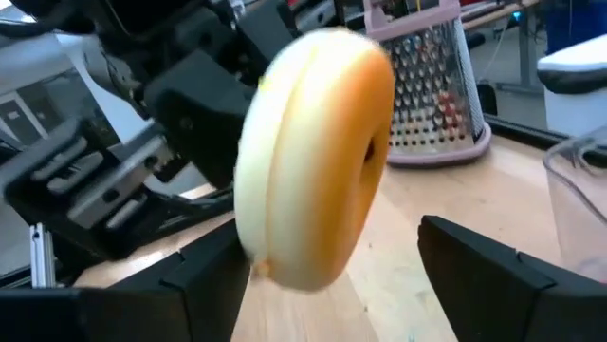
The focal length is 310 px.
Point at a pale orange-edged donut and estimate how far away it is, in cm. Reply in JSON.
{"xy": [313, 150], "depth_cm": 7.4}
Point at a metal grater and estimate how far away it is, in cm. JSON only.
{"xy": [439, 131], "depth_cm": 42.3}
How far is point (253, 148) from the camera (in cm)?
7.9
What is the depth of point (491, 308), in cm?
7.0
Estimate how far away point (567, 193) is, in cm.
19.4
